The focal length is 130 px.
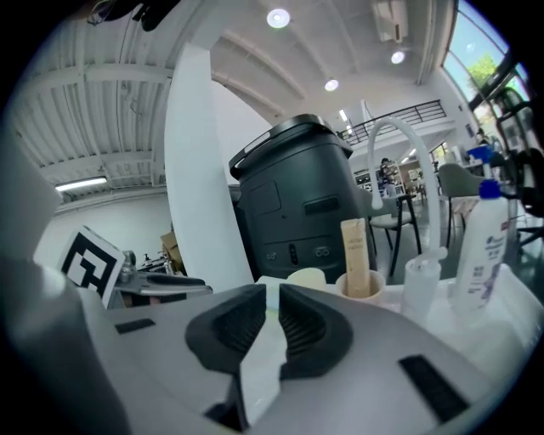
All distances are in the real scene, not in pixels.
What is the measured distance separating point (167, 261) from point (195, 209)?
0.46 m

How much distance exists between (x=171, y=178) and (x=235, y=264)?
43.9 centimetres

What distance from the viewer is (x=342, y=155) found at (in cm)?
41.1

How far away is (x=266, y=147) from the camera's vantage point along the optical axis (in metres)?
0.46

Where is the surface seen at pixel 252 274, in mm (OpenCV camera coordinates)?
(-109, 293, 640)

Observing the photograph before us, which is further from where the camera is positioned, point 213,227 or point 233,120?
point 233,120

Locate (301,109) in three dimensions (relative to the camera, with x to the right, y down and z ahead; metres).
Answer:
(1.145, -4.562, 4.281)

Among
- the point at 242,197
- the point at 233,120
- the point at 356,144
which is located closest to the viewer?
the point at 242,197

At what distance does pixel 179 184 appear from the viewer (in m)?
0.41

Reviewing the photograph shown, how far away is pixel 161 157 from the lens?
175.7 cm

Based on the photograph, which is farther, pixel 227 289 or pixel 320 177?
pixel 227 289

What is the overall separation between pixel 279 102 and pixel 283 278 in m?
6.18

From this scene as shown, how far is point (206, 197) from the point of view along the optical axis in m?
0.48

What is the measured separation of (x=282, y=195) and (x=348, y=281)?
0.36 meters

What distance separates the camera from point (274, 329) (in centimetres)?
22.5

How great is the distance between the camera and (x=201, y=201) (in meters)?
0.47

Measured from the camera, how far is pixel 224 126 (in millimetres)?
1581

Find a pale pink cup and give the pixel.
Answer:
(376,284)
